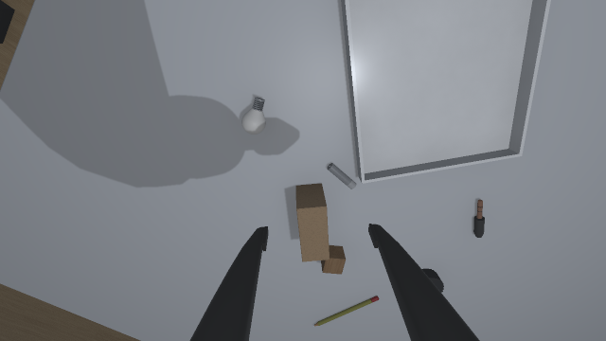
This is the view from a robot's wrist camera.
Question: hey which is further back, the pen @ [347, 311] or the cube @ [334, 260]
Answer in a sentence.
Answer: Of the pen @ [347, 311] and the cube @ [334, 260], the more distant from the viewpoint is the pen.

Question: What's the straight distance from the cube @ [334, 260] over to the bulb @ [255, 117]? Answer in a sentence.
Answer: The actual distance between the cube @ [334, 260] and the bulb @ [255, 117] is close to 22.3 cm.

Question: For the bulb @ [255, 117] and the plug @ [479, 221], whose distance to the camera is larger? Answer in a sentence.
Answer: Of the bulb @ [255, 117] and the plug @ [479, 221], the more remote from the camera is the plug.

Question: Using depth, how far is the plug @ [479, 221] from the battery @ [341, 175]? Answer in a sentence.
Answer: The actual distance between the plug @ [479, 221] and the battery @ [341, 175] is close to 21.2 cm.

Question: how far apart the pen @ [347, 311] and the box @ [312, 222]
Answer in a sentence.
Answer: A string stretched from the pen @ [347, 311] to the box @ [312, 222] would measure 23.6 cm.

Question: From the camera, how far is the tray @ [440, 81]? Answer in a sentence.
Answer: The camera depth at the tray @ [440, 81] is 30.3 cm.

